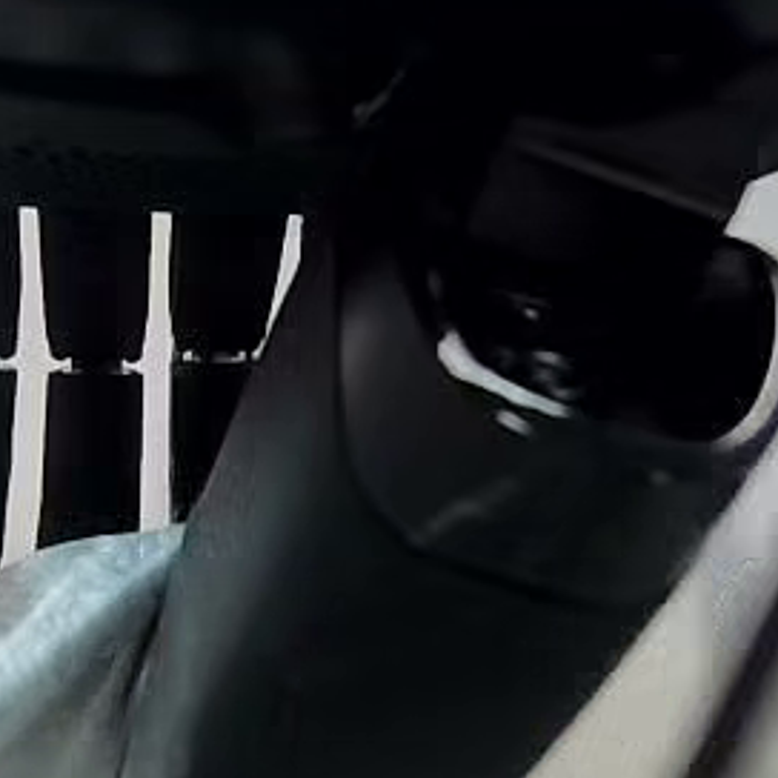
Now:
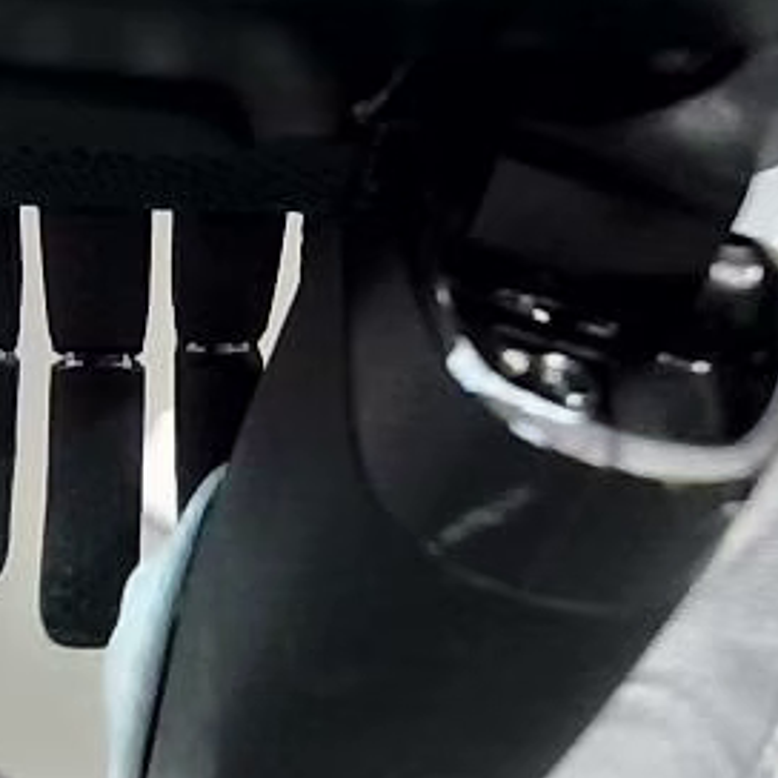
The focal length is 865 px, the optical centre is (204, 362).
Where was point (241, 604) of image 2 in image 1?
on the gripper
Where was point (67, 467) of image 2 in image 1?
on the gripper
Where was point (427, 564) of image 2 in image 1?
on the gripper
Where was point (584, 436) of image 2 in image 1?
moved
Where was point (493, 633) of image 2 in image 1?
on the gripper
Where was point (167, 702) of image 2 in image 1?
on the gripper
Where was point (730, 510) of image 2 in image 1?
on the gripper
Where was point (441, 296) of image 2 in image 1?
on the gripper
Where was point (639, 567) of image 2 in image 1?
on the gripper
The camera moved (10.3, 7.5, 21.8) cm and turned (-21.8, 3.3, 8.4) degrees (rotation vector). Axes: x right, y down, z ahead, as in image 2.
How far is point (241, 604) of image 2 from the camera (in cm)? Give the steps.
Same point in image 1: it moves with the camera, so can't triangulate
Estimated depth ≈ 7.7 cm
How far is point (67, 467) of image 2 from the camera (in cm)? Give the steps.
Same point in image 1: it moves with the camera, so can't triangulate
Estimated depth ≈ 13.8 cm
